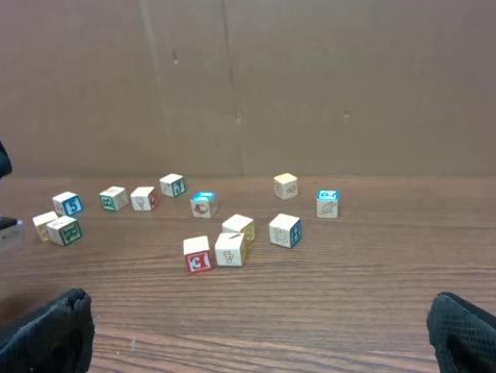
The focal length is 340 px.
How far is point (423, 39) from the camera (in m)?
0.494
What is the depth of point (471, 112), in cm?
52.8
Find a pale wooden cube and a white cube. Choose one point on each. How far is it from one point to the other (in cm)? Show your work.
Pale wooden cube: pixel (286, 223), depth ≈ 43.3 cm
White cube: pixel (231, 247), depth ≈ 39.6 cm
Offset in the image plane ≈ 7.1 cm
Depth offset = 43.3 - 39.6 = 3.7 cm
Total distance = √(offset in the image plane² + depth offset²) = √(7.1² + 3.7²) = 8.0 cm
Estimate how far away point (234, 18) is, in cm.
52.6
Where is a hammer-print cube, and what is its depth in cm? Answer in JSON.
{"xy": [67, 201], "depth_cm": 54.0}
